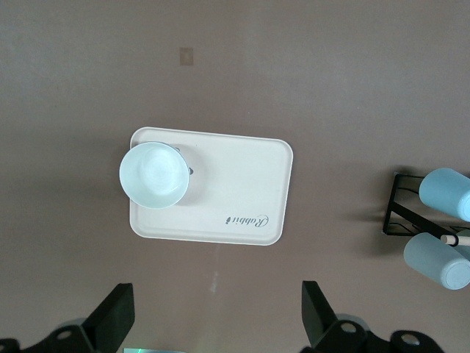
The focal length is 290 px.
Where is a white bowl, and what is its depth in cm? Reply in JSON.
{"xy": [154, 170], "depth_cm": 52.9}
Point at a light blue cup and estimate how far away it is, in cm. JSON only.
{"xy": [444, 189], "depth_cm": 46.1}
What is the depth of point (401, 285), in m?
0.645
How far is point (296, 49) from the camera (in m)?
0.509
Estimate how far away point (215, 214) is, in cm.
57.5
